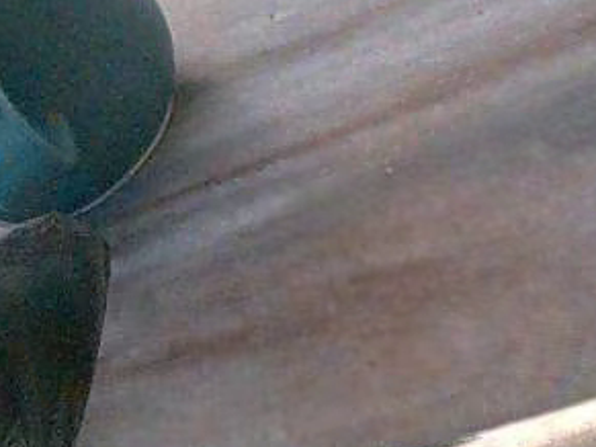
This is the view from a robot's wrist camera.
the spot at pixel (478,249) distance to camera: 5.3 in
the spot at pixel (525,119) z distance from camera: 5.6 in
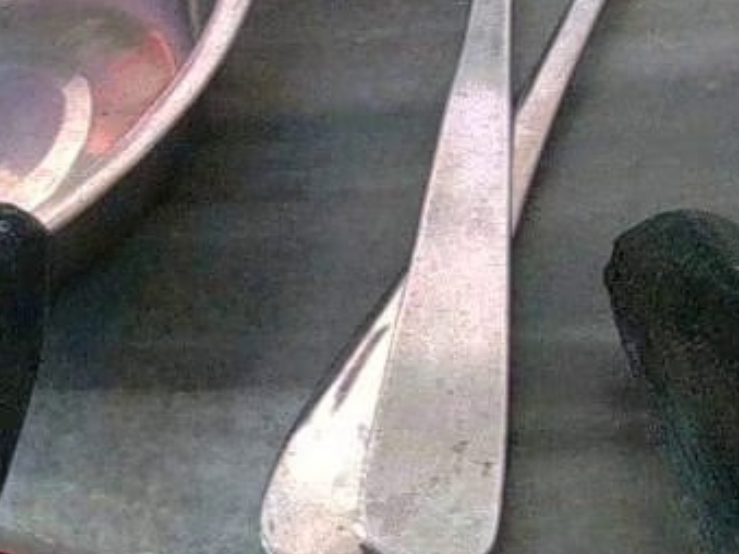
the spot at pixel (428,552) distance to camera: 4.1 in
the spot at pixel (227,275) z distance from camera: 5.2 in
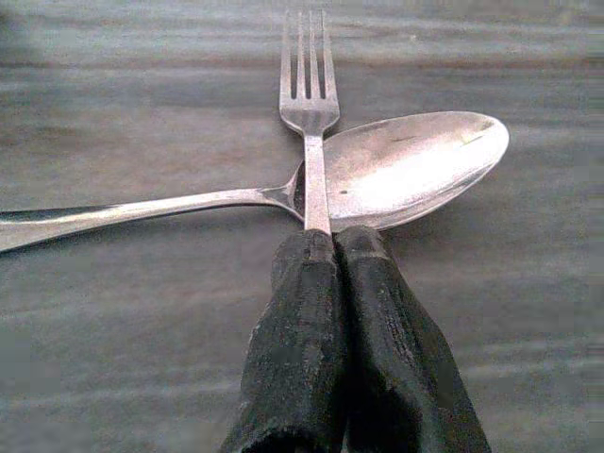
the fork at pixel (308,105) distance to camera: 6.6 in
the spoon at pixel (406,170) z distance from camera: 5.5 in
